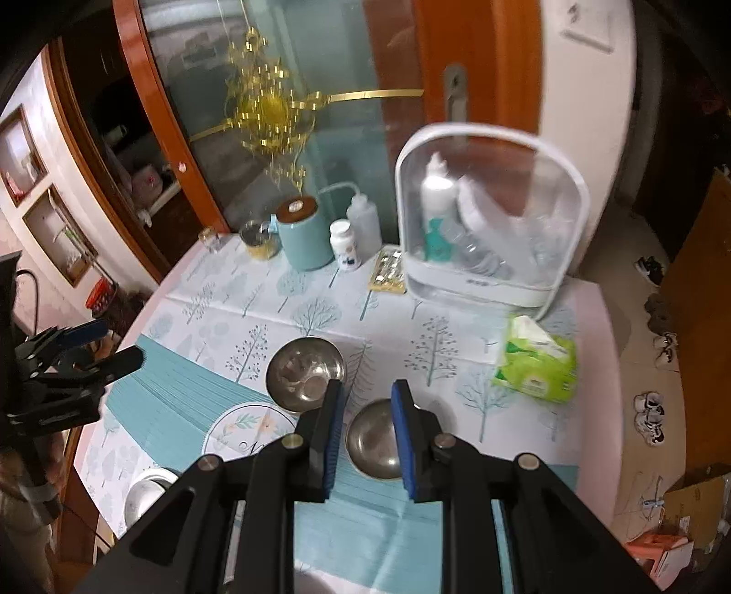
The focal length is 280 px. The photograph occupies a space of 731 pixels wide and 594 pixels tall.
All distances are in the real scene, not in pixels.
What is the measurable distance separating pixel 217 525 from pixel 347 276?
0.532m

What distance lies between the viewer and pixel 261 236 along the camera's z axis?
62.7cm

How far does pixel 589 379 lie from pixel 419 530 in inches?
14.07

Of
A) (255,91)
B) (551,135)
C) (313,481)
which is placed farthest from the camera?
(255,91)

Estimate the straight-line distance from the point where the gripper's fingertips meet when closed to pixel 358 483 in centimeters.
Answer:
28.3

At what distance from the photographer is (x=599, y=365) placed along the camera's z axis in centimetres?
35.9

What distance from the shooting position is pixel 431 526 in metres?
0.283

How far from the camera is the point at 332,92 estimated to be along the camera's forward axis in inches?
15.33

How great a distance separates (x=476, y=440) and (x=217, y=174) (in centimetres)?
83.4

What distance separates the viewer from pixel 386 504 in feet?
1.020

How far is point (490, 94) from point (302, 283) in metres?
0.503

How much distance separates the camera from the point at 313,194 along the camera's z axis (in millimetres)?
595

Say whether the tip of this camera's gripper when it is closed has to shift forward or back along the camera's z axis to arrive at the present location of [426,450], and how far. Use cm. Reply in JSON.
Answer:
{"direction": "back", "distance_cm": 5.2}

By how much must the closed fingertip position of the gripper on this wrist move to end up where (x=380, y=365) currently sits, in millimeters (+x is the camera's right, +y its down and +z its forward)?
(21, 44, 310)

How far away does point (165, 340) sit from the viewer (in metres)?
0.543

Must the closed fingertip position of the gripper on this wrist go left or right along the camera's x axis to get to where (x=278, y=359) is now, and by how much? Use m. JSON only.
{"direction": "left", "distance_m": 0.133}

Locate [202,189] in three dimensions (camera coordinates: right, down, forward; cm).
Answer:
(-47.0, -35.9, 64.1)

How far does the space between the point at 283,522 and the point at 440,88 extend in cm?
50.5

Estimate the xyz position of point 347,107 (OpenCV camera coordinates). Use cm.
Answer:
(-3.5, -38.3, 41.2)

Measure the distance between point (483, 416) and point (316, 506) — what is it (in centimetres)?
27.0

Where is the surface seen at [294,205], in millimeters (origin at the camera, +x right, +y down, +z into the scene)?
(-143, -217, 515)

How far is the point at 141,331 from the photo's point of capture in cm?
57.5

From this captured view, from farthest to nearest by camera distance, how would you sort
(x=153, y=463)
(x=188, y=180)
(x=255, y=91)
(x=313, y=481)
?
(x=188, y=180)
(x=255, y=91)
(x=153, y=463)
(x=313, y=481)

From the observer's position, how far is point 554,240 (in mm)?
335

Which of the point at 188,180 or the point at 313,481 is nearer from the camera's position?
the point at 313,481

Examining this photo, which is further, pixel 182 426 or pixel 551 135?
pixel 182 426

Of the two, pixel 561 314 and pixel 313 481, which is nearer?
pixel 313 481
